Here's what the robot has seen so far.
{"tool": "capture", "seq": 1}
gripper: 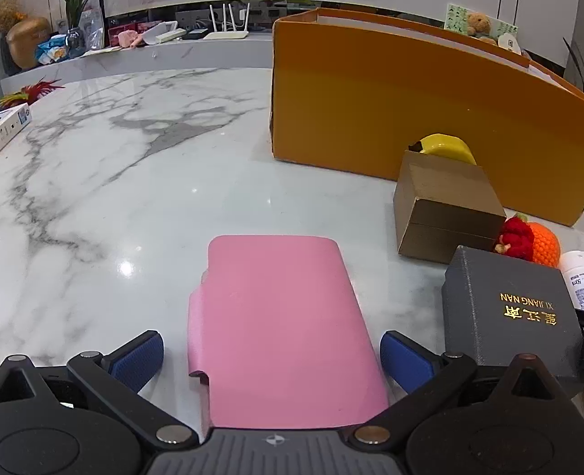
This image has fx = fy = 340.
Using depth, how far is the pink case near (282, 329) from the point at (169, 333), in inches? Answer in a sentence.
It's about 2.2 in.

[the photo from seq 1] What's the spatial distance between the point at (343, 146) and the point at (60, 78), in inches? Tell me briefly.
About 86.9 in.

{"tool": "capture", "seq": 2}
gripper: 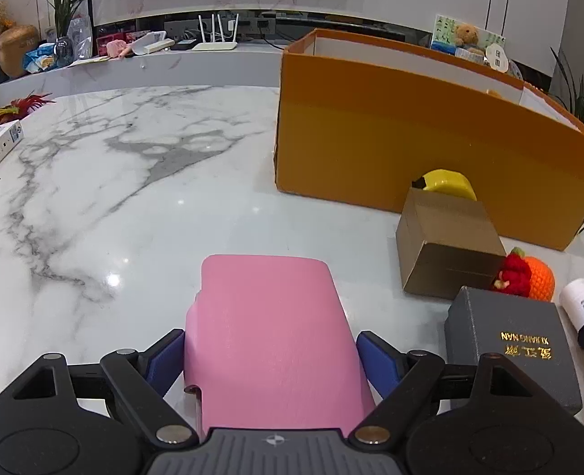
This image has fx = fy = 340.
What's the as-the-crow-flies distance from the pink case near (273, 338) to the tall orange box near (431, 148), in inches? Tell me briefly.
About 6.9 in.

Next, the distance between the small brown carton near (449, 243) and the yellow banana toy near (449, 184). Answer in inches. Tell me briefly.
About 2.3 in, straight-line.

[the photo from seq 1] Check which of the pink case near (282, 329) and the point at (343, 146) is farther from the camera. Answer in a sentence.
It would be the point at (343, 146).

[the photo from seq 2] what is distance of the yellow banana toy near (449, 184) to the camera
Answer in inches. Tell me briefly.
Looks like 8.1 in.

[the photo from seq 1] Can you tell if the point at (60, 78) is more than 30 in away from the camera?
yes

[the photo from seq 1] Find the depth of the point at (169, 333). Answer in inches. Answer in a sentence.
The depth is 5.6 in.

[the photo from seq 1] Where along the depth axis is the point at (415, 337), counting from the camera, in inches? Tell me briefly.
Close to 5.8 in.

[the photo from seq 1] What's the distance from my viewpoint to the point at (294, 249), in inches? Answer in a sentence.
The camera is 6.5 in from the point at (294, 249).

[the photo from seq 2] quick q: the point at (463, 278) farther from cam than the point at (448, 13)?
no

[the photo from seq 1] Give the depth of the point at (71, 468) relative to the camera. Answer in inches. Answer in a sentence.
The point at (71, 468) sits about 1.5 in away.

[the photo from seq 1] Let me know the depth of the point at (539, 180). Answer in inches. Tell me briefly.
Close to 8.3 in.

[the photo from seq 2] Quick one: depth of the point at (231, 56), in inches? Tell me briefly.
54.3 in, roughly.

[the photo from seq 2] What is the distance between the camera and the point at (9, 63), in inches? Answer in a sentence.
It's 56.9 in away.

